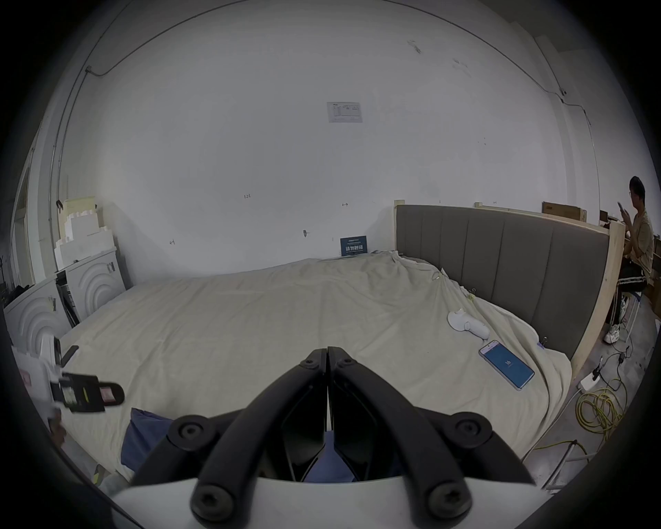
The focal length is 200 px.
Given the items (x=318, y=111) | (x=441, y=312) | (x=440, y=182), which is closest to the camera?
(x=441, y=312)

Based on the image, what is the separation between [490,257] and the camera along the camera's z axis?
0.469m

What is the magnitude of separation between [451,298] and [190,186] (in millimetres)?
1571

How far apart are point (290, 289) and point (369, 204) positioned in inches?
30.92

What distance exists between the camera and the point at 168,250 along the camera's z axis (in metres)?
1.124

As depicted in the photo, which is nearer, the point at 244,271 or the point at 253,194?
the point at 253,194

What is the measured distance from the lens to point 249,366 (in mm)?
405

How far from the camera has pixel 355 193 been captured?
1.209 m

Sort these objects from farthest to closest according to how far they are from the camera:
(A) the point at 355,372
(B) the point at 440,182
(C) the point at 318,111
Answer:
1. (B) the point at 440,182
2. (C) the point at 318,111
3. (A) the point at 355,372

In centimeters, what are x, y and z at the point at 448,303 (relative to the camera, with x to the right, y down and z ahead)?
(37.5, 12.1, 54.3)

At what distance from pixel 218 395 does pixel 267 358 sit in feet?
0.504

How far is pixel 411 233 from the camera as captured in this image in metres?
1.001

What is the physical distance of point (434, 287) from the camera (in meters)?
0.651

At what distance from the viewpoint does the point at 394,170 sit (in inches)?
47.05

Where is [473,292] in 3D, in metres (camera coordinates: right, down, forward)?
(0.466, 0.091, 0.527)

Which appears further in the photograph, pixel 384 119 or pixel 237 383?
pixel 384 119

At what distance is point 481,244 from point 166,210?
5.835ft

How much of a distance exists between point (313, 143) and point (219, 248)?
3.041 ft

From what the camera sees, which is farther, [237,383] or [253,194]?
[253,194]

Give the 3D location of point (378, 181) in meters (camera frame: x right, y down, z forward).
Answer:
(0.318, -0.558, 1.205)

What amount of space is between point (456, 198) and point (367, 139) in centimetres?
84.5

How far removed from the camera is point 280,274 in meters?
1.026

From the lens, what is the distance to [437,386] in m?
0.301
